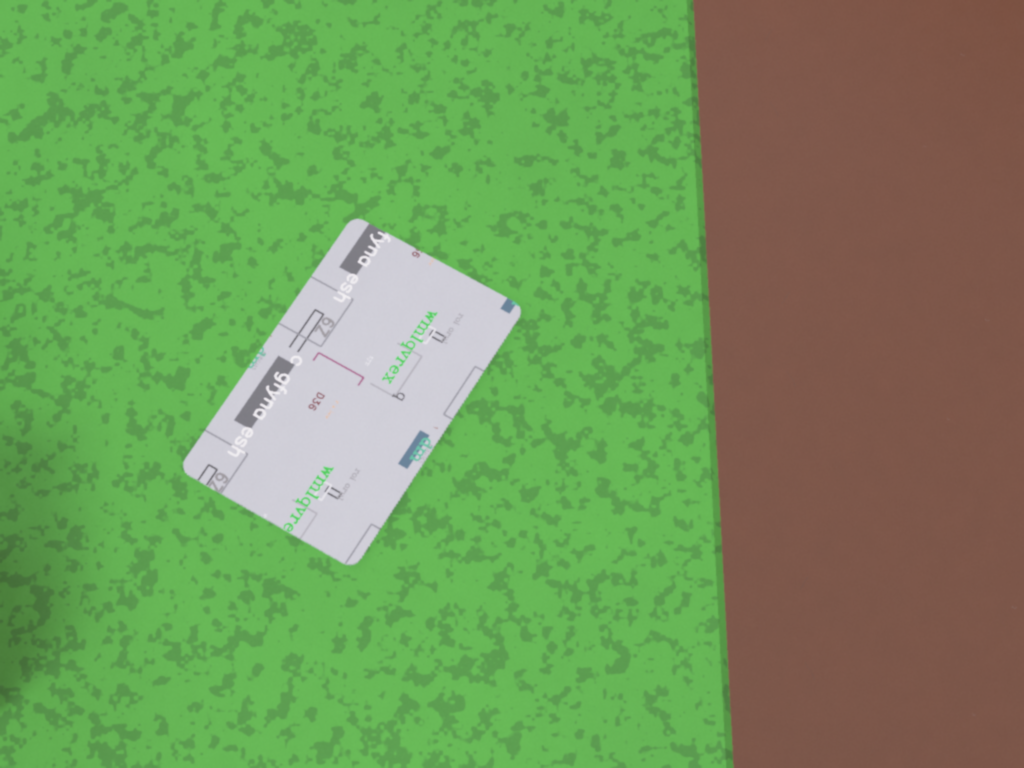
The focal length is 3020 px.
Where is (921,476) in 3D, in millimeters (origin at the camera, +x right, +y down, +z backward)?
(226, 51, -1663)

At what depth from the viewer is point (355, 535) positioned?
77.9cm

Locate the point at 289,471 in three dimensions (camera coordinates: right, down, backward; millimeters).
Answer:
(-58, 23, -786)

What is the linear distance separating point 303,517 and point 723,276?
0.952 m

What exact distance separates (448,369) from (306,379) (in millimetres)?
38

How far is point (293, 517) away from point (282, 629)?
0.099 feet

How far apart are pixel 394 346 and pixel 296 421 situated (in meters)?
0.033

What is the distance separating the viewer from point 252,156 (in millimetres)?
824

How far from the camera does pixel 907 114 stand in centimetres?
175.3

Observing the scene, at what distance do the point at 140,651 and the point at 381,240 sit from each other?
130mm

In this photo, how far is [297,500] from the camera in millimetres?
783

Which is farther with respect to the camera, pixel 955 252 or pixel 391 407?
pixel 955 252

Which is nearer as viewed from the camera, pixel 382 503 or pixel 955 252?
pixel 382 503

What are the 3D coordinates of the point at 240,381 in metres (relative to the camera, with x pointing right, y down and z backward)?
(-0.072, -0.001, -0.797)

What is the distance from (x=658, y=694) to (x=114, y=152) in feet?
0.698

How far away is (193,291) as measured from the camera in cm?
80.8

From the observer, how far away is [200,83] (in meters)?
0.833

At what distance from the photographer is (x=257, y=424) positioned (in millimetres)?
792

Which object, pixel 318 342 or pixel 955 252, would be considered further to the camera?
pixel 955 252

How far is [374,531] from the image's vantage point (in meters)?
0.780

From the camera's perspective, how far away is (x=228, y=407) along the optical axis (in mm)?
794
